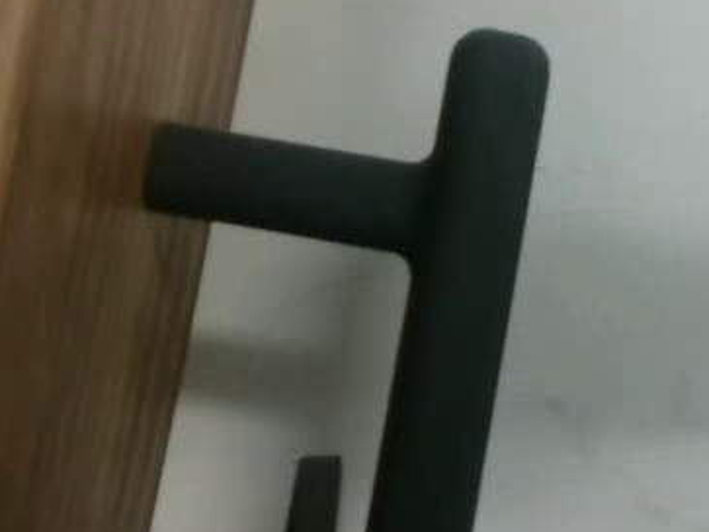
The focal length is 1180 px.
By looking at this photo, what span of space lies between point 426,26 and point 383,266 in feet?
0.170

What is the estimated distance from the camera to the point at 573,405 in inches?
9.52

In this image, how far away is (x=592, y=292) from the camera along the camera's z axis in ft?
0.798

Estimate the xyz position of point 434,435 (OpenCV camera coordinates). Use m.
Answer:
(0.011, 0.023, 0.158)

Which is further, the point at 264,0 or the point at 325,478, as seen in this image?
the point at 264,0

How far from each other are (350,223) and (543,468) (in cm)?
9.4

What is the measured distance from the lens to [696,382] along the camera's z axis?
0.790 feet

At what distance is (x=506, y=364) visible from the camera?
24.4cm

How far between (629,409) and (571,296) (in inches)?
1.03

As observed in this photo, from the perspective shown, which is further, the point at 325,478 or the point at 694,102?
the point at 694,102

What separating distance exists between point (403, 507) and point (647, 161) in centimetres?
11.6

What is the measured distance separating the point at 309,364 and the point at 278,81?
0.197ft

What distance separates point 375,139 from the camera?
0.813ft

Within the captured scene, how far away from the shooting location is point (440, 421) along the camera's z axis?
0.158 meters

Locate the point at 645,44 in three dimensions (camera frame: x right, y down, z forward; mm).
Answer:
(61, -47, 247)

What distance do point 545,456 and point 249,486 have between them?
0.201 feet

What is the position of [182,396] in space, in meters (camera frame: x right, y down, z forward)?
(-0.035, 0.027, 0.246)

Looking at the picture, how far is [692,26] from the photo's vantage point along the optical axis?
0.810 feet

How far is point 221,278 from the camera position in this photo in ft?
0.810

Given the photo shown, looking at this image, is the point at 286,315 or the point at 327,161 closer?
the point at 327,161

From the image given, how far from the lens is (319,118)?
249 mm
